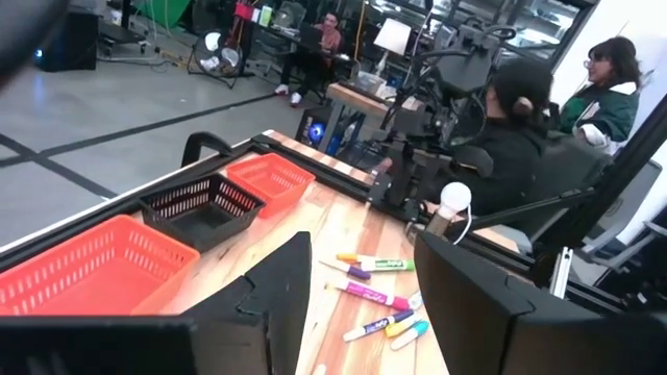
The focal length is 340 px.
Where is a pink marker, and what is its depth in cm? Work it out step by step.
Position in the image: (348, 285)
Opposite edges: (334, 281), (408, 306)
Apparent size = sqrt((408 - 334)^2 + (306 - 281)^2) = 78 px
Physical size: about 12.2 cm
Distance = focal length * physical size / apparent size = 340 * 12.2 / 78 = 53.2 cm
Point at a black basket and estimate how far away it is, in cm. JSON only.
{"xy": [204, 209], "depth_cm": 56.1}
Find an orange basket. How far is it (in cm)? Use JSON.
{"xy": [115, 271], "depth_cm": 39.6}
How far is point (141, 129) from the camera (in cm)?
252.5
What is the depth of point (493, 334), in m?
0.065
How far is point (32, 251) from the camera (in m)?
0.364
